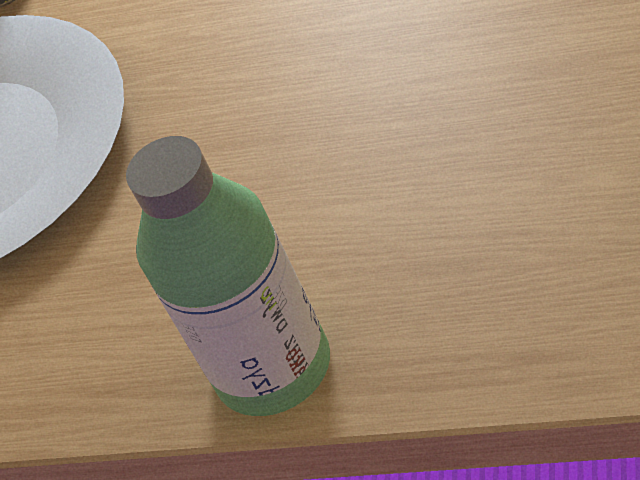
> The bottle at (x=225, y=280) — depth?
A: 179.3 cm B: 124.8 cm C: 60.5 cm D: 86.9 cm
C
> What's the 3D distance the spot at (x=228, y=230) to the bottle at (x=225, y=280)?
1.9 cm
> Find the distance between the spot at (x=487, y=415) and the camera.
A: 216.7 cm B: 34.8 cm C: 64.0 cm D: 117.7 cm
C
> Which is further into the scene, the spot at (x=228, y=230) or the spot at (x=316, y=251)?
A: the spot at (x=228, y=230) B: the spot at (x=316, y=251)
B
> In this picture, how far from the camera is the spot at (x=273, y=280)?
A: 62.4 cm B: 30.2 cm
A
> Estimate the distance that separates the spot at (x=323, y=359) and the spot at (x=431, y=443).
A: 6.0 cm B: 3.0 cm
A
